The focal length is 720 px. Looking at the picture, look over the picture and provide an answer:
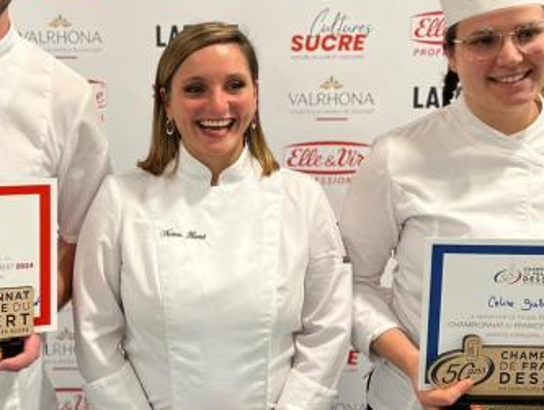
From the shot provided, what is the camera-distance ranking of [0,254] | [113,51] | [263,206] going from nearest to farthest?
[0,254] < [263,206] < [113,51]

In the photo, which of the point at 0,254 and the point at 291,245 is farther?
the point at 291,245

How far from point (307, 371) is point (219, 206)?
1.36 ft

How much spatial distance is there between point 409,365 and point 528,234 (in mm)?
380

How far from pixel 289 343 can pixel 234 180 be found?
1.28 feet

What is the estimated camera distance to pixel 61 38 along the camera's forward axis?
7.70 ft

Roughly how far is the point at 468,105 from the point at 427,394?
63 centimetres

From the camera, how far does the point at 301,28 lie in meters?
2.44

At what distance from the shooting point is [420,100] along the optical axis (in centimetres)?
254

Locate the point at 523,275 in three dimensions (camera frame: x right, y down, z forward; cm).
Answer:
(48, 13, 148)

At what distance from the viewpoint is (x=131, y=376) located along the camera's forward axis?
1599 mm

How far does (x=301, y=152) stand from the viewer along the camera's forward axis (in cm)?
256

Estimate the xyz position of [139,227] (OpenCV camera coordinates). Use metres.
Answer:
(-0.29, 0.05, 1.58)

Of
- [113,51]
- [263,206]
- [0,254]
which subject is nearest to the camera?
[0,254]

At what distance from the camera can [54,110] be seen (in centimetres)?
154

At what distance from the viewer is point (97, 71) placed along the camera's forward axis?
7.83 feet

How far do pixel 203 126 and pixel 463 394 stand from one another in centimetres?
75

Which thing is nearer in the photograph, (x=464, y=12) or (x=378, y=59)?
(x=464, y=12)

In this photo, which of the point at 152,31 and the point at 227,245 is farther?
the point at 152,31

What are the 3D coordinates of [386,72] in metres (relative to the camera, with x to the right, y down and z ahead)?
(0.39, -0.46, 2.50)

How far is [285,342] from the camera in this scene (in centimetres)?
166

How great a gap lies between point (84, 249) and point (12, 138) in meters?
0.29

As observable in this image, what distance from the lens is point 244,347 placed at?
62.5 inches
